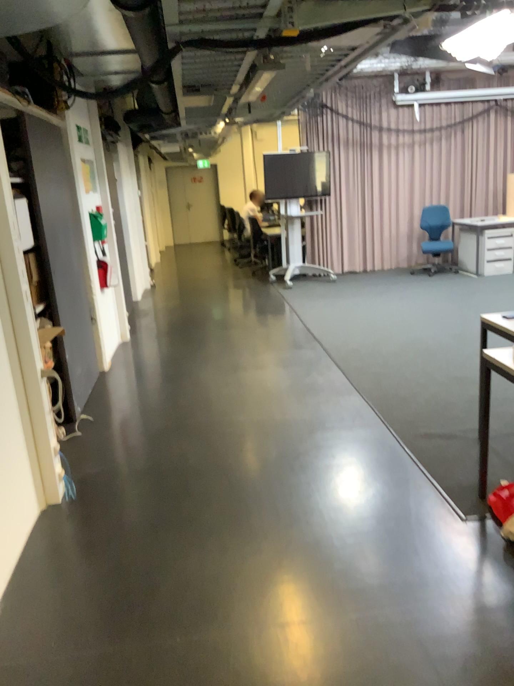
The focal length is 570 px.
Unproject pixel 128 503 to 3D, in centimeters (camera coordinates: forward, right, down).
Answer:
(296, -66, 87)

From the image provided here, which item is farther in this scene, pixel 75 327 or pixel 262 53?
pixel 75 327

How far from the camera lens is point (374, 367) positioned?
15.6 feet

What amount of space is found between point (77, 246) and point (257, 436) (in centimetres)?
202

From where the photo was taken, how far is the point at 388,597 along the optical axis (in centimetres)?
218

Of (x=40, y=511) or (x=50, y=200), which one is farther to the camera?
(x=50, y=200)

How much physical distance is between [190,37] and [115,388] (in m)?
3.02

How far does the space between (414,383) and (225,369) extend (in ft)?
5.28

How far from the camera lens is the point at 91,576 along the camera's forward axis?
2.42 m

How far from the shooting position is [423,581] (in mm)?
2258

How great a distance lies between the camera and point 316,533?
103 inches

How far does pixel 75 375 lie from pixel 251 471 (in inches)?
61.0

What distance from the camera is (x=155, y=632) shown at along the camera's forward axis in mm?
2086

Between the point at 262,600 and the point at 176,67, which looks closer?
the point at 262,600

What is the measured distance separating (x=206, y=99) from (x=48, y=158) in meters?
1.20

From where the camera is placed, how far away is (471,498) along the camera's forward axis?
2789 mm

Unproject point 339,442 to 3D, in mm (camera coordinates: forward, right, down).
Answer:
(3490, 512, 648)

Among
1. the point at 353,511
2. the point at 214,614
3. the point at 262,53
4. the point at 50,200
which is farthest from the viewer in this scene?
the point at 50,200

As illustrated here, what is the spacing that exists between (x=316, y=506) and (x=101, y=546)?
3.36 ft

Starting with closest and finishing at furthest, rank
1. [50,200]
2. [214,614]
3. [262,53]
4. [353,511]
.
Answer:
[214,614] < [262,53] < [353,511] < [50,200]

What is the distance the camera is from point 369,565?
2371 millimetres

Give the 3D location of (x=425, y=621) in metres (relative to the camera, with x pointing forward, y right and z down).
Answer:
(2.05, 0.61, 1.02)

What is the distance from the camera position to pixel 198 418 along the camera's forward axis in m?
4.00
